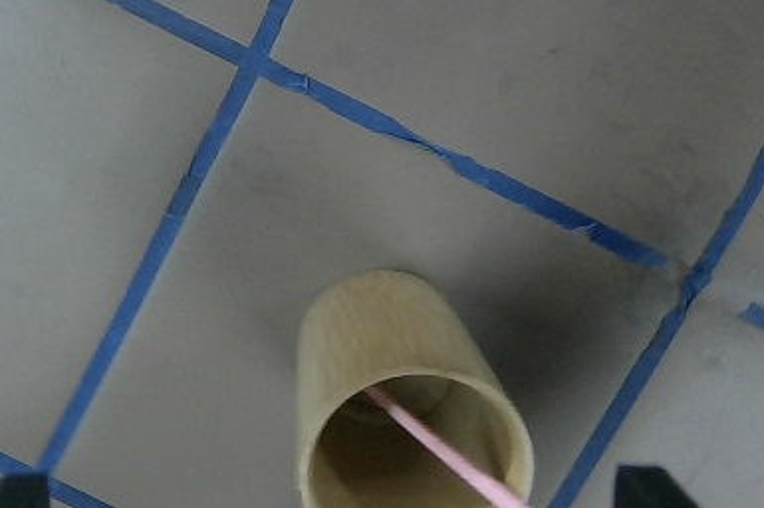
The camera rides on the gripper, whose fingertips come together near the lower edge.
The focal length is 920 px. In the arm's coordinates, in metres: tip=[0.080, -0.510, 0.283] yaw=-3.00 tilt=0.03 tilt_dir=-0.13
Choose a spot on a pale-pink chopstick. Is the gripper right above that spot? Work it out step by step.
Pale-pink chopstick: pixel (495, 491)
Spot straight below the gripper: (303, 229)
Offset right in the picture ~ 0.065 m
Offset up in the picture ~ -0.075 m
Picture right, in the arm's axes = (cos(yaw), sin(yaw)) = (cos(-3.00), sin(-3.00)) = (-0.990, -0.141)
Picture up, in the arm's axes = (-sin(yaw), cos(yaw)) = (0.141, -0.990)
Move = offset right * picture right + offset up * picture up = 0.065 * (-0.990, -0.141) + (-0.075) * (0.141, -0.990) = (-0.075, 0.065) m
Target = tip + move = (0.080, -0.510) + (-0.075, 0.065) = (0.005, -0.445) m
Distance to move = sqrt((-0.075)**2 + 0.065**2) = 0.099 m
Lined up (within 0.02 m)? 0.099 >= 0.02, so no
